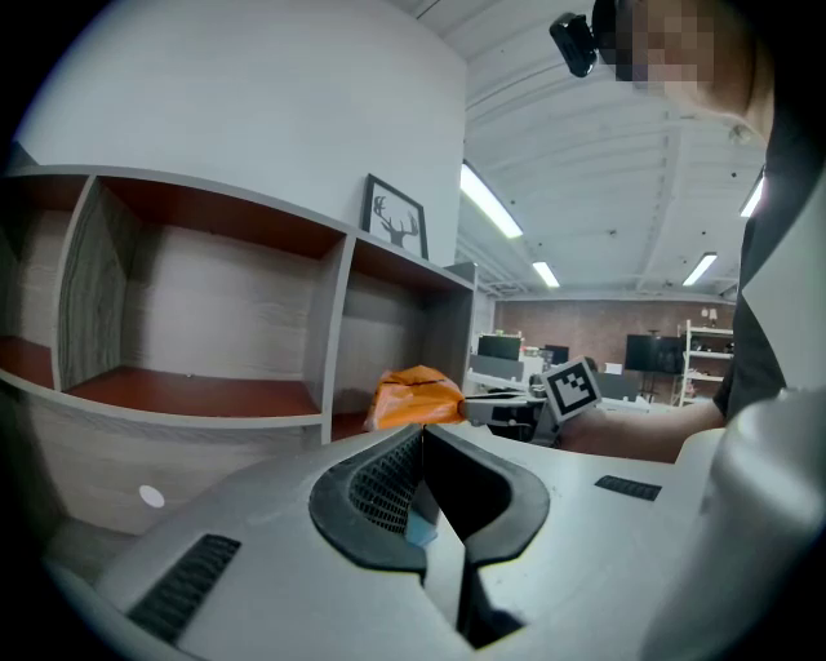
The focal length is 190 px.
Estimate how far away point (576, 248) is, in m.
2.477
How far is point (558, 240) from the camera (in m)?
2.445
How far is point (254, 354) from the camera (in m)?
0.241
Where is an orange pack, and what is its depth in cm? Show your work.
Pixel: (422, 395)
Opposite edges: (373, 400), (459, 392)
Apparent span = √((459 - 373)² + (400 - 392)²) = 86 px
Physical span ≈ 13.2 cm
Distance = focal length · physical span / apparent span = 190 · 13.2 / 86 = 29.2 cm
